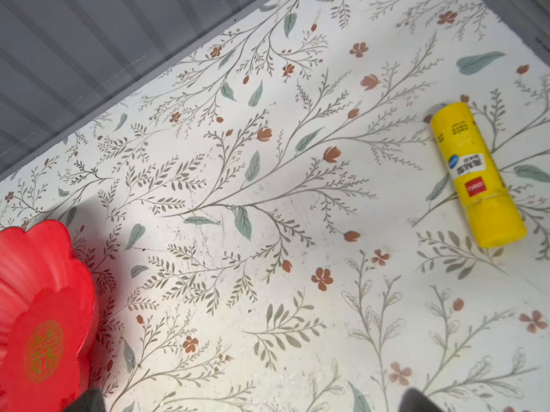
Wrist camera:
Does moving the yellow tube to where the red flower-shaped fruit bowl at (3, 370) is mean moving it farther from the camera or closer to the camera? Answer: farther
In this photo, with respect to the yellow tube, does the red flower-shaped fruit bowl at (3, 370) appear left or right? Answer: left
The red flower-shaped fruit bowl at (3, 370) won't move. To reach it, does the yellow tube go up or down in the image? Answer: down
